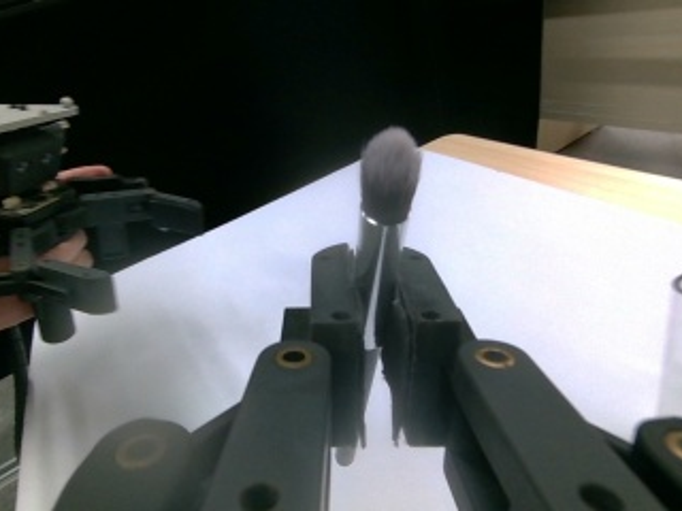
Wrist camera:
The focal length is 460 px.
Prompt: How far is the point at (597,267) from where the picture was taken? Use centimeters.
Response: 34.4 cm

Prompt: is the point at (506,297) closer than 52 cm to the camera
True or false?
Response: true

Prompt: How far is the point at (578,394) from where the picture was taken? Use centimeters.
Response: 26.1 cm

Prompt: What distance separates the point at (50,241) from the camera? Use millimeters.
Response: 280 mm

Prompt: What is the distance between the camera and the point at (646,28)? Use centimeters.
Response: 128.6 cm

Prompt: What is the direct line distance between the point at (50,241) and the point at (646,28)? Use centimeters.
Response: 155.6 cm

